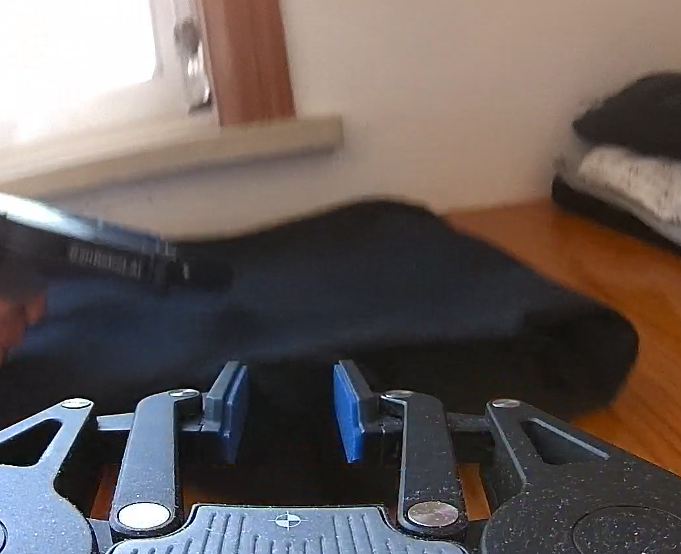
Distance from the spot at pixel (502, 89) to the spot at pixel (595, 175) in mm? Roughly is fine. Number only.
138
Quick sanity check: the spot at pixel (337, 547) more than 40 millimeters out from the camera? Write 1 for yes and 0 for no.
1
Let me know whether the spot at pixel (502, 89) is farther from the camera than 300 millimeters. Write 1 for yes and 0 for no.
1
